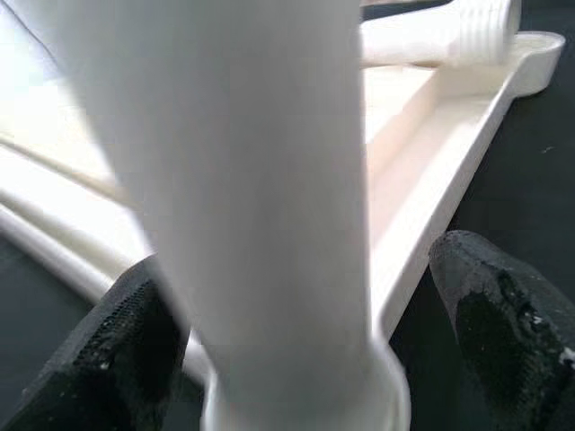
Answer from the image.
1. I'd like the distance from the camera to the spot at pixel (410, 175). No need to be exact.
0.22 metres
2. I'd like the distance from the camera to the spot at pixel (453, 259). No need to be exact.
0.08 metres
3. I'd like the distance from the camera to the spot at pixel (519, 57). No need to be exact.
0.27 metres
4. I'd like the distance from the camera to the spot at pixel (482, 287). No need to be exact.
0.07 metres
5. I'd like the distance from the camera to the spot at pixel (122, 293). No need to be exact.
0.07 metres
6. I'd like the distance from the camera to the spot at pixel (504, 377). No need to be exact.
0.07 metres
